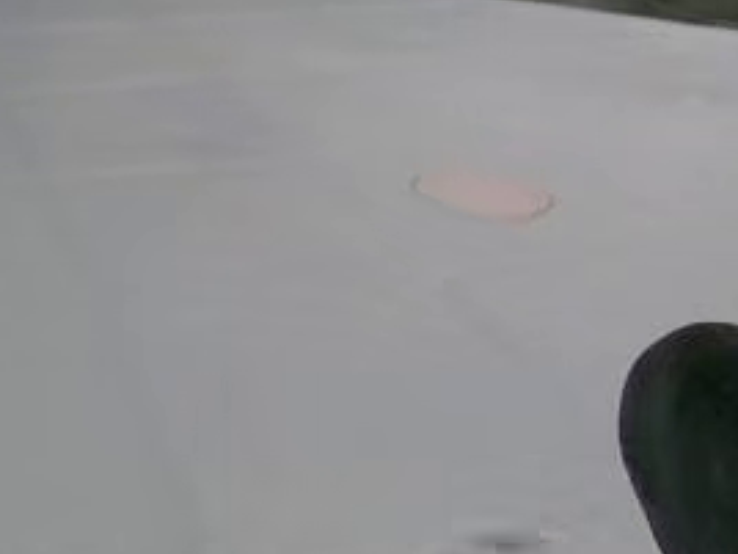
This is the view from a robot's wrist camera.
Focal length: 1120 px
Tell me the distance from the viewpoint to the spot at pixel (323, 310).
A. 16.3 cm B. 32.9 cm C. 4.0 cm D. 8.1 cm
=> B. 32.9 cm
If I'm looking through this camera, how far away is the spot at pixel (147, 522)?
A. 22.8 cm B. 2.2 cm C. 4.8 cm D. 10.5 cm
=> A. 22.8 cm
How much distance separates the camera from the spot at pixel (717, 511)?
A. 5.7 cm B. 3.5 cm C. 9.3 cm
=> C. 9.3 cm
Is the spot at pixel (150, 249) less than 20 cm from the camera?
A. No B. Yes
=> A. No
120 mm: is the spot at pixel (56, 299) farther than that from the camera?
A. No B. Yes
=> B. Yes
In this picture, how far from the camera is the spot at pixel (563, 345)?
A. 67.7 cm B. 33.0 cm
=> B. 33.0 cm
